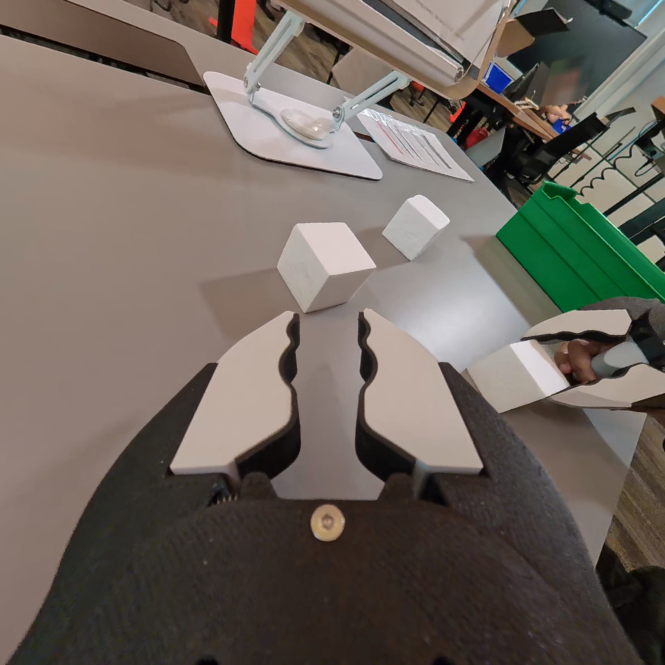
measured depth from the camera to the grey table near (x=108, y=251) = 7 inches
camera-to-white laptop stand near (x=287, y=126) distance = 14 inches
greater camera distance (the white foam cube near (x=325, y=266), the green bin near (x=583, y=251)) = the green bin
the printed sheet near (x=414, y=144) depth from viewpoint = 23 inches
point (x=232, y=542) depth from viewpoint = 2 inches
